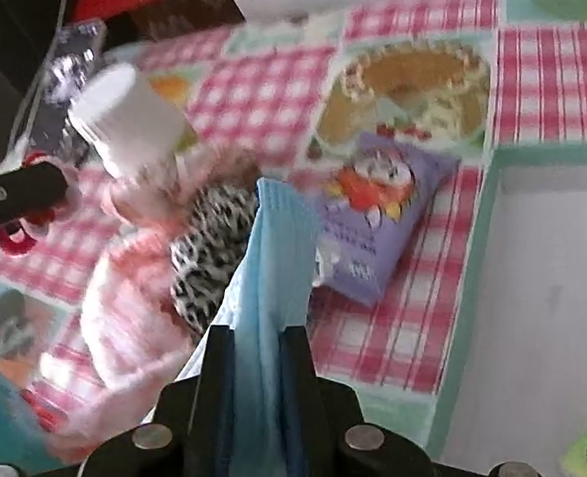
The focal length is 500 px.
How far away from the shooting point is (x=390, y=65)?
1.076 ft

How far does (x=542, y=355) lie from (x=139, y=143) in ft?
0.763

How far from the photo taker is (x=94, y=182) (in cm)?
40.0

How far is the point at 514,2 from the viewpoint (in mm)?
312

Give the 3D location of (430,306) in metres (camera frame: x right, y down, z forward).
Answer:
(0.063, 0.031, 0.221)

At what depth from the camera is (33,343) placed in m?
0.314

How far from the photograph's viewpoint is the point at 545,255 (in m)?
0.207

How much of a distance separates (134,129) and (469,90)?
202 millimetres

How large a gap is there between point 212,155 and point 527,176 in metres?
0.163

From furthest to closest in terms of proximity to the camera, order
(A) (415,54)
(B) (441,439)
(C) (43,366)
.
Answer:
1. (A) (415,54)
2. (C) (43,366)
3. (B) (441,439)

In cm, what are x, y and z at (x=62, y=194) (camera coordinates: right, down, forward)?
(-9.6, -1.8, 19.2)

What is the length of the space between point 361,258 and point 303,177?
3.52 inches

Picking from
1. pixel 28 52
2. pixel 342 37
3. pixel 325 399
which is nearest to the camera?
pixel 325 399

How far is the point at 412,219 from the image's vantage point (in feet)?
0.785

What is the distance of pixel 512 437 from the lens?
0.557ft

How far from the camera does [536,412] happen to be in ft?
0.563

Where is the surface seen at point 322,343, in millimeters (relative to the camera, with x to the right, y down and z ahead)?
(14, 49, 233)

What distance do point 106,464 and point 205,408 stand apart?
0.072 ft

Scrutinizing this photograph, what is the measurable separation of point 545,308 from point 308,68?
0.821 ft

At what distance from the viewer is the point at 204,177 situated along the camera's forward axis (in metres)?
0.262

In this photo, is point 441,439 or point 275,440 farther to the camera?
point 441,439

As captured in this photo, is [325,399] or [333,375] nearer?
[325,399]

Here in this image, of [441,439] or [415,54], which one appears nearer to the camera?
[441,439]
